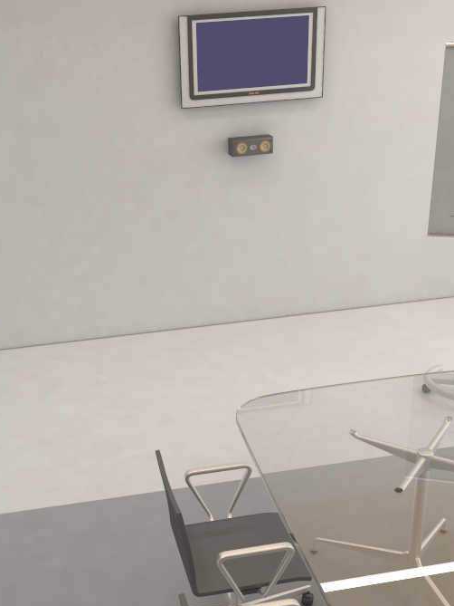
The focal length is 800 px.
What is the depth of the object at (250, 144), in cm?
568.0
